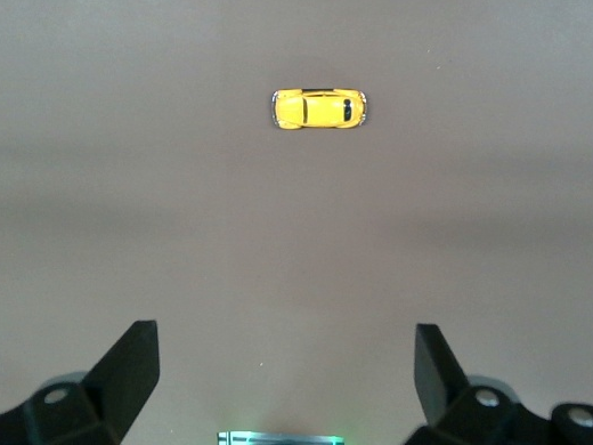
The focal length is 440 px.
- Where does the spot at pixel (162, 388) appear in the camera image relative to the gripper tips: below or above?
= below
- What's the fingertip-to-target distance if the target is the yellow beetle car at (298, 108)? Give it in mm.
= 379
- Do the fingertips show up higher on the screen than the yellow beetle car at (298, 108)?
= no
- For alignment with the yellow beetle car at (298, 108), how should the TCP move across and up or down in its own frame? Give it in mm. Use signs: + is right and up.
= (-11, 93)
